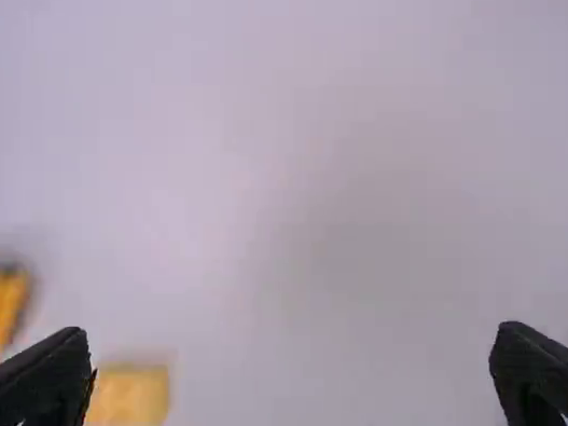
shift to point the gripper at the pale yellow block located at 129,401 (millimeters): 105 to the left and 168 down
end effector to the pale yellow block located at 129,401 axial (millimeters): 116
